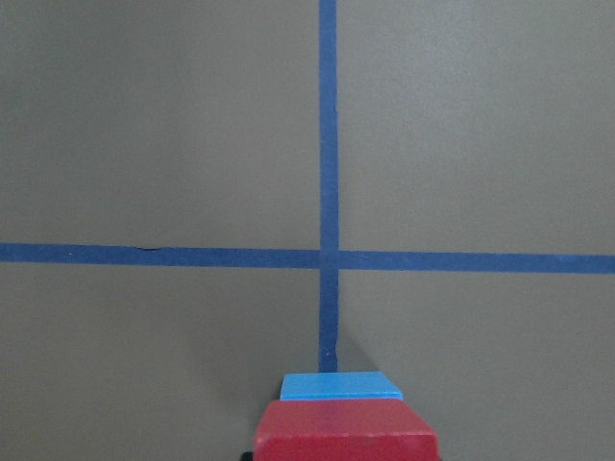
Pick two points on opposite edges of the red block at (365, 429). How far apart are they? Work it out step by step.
Real size: about 5.3 cm
Edge pixels: (257, 429), (432, 429)
Size in pixels = 432 - 257 = 175 px
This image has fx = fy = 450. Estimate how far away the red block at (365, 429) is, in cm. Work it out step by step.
Depth = focal length * real size / size in pixels = 450 * 5.3 / 175 = 13.6 cm
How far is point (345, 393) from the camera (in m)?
0.19
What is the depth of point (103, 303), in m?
0.23
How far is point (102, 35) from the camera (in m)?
0.25
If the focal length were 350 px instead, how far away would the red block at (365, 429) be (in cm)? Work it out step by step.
Depth = focal length * real size / size in pixels = 350 * 5.3 / 175 = 10.6 cm
